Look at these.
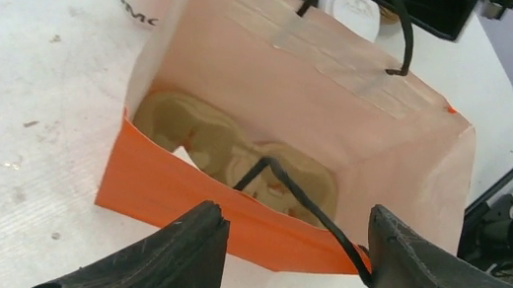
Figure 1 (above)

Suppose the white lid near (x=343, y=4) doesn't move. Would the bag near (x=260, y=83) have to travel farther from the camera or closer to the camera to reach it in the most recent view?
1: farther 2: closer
1
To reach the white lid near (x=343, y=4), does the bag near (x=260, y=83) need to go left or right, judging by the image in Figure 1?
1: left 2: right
2
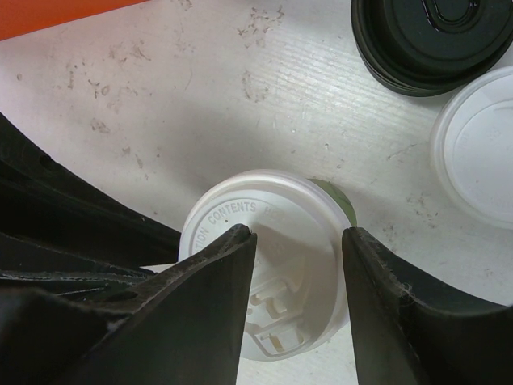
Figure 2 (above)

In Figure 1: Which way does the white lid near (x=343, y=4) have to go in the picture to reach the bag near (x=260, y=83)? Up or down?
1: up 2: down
2
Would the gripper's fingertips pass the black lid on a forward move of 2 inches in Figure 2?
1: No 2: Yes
1
